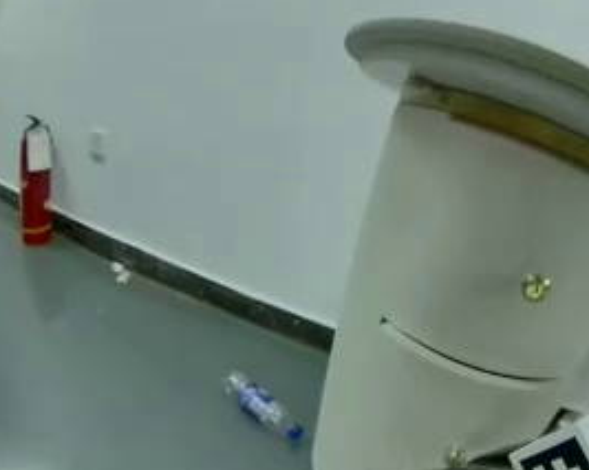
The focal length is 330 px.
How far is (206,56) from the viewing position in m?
0.970

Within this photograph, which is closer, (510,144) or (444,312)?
(510,144)

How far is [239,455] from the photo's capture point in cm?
65.6

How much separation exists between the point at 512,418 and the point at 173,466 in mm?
662

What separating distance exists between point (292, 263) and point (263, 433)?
450 mm

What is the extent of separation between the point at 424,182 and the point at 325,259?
63.2 centimetres

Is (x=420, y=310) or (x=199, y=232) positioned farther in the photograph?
(x=199, y=232)

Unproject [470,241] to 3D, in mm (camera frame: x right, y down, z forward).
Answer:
(147, 1, 260)

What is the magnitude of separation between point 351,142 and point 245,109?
1.008ft

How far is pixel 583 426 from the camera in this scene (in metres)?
0.112

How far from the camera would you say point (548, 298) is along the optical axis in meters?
0.227

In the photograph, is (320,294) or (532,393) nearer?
(532,393)

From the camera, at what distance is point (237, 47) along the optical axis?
0.920 meters

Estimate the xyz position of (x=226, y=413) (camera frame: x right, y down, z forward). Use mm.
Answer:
(-184, 398, 759)

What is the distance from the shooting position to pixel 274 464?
635 mm

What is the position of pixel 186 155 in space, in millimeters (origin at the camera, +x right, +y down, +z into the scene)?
(-319, -230, 1068)

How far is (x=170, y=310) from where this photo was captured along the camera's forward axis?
3.635 ft

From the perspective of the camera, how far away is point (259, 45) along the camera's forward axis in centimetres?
88.9

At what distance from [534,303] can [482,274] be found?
5.6cm

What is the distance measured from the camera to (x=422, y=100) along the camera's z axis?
31.6cm

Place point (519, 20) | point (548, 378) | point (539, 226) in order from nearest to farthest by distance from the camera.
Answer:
point (539, 226), point (548, 378), point (519, 20)

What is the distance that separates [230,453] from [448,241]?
655mm

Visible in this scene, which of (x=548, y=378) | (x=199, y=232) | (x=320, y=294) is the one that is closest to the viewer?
(x=548, y=378)
